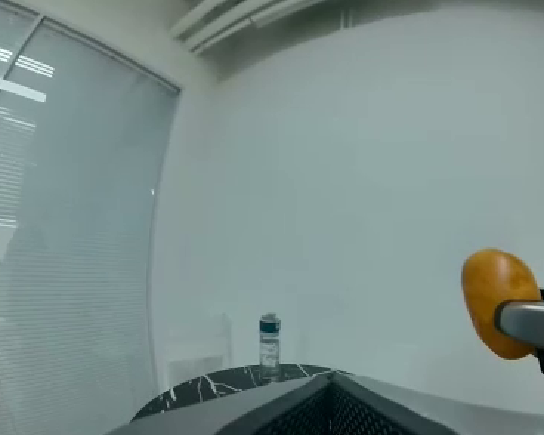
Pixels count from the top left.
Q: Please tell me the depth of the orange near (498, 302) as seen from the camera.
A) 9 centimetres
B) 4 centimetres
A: A) 9 centimetres
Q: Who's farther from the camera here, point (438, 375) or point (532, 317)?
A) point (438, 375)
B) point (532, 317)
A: A) point (438, 375)
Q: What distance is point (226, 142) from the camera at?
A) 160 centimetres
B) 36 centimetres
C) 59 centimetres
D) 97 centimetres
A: A) 160 centimetres
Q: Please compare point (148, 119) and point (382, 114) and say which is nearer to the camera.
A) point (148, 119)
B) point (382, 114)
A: B) point (382, 114)
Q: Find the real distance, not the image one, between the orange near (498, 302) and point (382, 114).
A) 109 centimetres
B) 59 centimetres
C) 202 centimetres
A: A) 109 centimetres
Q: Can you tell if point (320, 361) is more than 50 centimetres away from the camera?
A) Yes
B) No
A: A) Yes
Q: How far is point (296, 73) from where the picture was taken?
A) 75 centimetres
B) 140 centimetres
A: B) 140 centimetres
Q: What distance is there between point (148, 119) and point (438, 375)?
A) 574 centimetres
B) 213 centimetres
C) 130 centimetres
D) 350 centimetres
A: B) 213 centimetres
